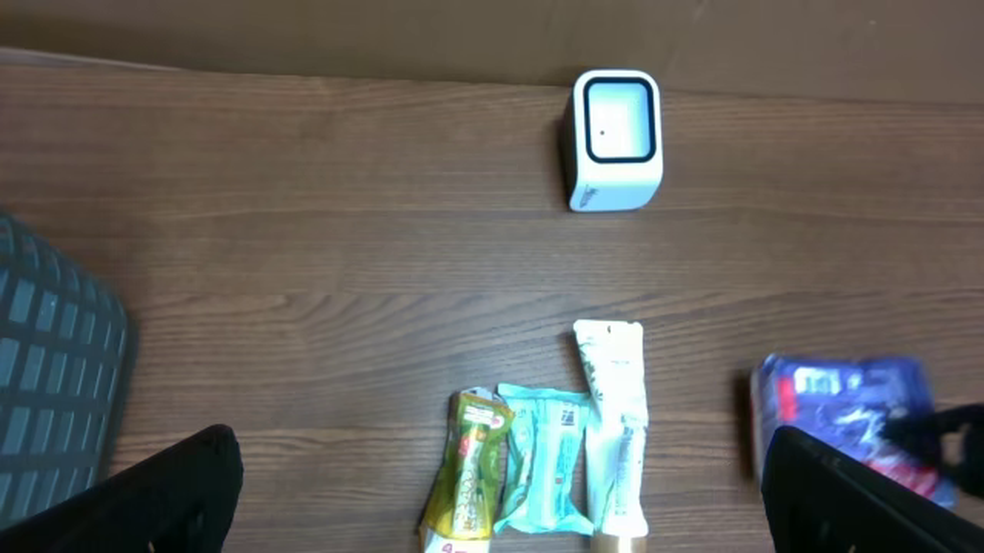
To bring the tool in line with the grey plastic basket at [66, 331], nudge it left.
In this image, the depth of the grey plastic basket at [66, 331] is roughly 333 millimetres.
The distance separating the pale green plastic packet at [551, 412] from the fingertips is 364 millimetres.
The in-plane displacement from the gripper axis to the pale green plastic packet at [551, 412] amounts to 51 millimetres to the right and 231 millimetres down.
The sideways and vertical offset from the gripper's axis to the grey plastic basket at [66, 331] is 288 millimetres to the left and 106 millimetres down.
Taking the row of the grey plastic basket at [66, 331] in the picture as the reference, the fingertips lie below it.
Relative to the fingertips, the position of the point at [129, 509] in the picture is lower.
